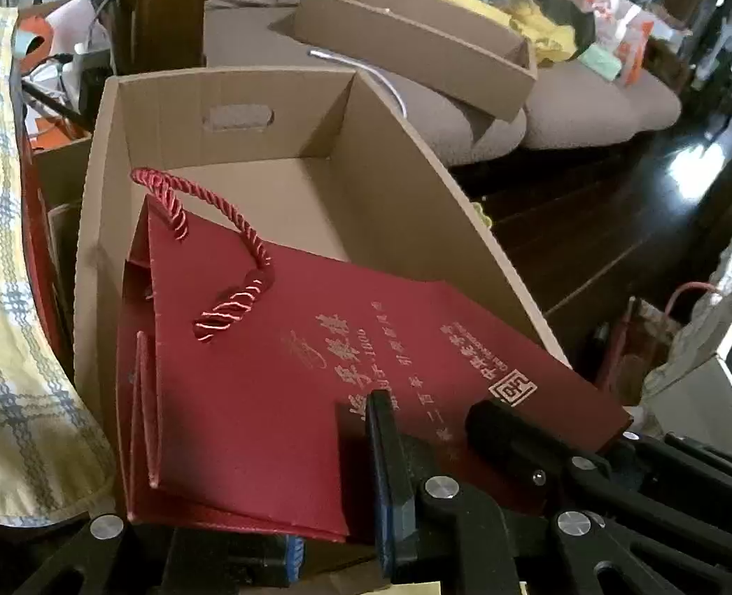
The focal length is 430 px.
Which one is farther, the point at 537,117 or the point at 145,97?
the point at 537,117

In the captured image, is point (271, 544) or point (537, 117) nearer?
point (271, 544)

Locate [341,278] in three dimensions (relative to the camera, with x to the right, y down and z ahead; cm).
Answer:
(-1.1, -0.9, 19.8)

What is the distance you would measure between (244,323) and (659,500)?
0.149 m

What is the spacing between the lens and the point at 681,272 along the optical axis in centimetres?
128.9

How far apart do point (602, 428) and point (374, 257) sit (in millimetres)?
276

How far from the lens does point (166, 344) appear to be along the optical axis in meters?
0.099

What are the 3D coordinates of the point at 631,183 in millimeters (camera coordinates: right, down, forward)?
(1128, -473, 1529)

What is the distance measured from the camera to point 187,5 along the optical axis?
331 mm

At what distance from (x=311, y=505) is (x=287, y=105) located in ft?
1.266

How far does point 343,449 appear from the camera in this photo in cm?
10.7

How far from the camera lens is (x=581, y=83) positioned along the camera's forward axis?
870 millimetres

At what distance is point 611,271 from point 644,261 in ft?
0.783

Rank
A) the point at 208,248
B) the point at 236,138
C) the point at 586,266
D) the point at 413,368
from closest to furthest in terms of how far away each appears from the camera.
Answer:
the point at 208,248 → the point at 413,368 → the point at 236,138 → the point at 586,266

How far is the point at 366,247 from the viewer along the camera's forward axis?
387mm

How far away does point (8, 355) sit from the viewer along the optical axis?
0.108 meters

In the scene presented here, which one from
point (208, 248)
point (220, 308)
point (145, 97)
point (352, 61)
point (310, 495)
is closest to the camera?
point (310, 495)

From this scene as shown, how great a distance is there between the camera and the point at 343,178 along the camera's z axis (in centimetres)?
43.4

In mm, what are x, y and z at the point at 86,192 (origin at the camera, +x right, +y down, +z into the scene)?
(-162, -62, 209)

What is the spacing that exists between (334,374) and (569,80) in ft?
3.299

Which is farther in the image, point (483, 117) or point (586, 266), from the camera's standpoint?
point (586, 266)

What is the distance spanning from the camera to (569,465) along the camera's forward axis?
10.0 cm

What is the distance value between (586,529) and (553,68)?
1.046 metres
